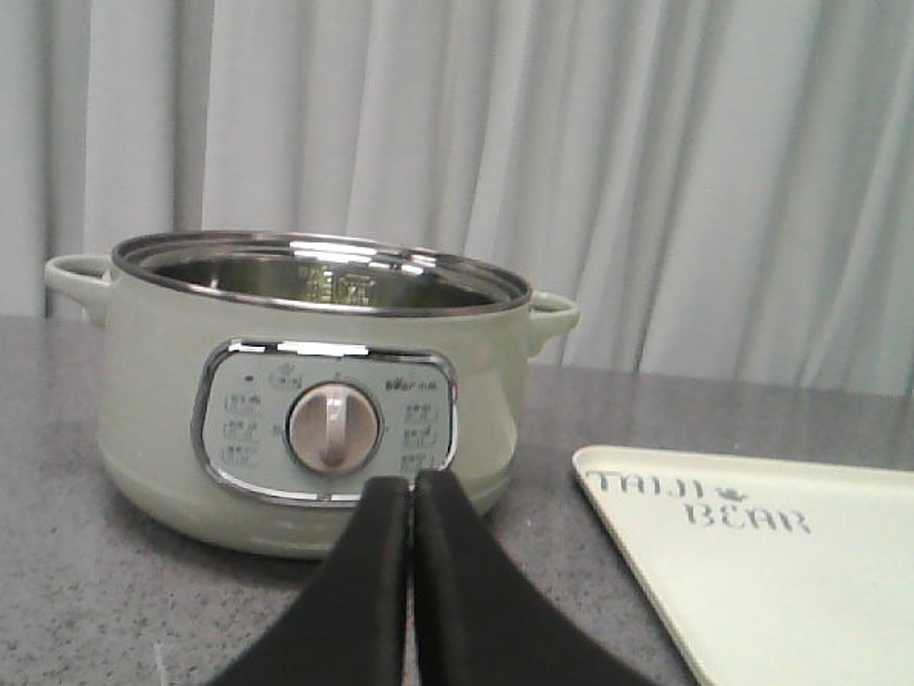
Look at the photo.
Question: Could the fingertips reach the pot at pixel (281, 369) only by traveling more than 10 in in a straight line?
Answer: no

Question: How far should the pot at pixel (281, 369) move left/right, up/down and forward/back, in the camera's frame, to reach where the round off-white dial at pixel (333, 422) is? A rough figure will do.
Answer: right: 1 in, down: 1 in, back: 0 in

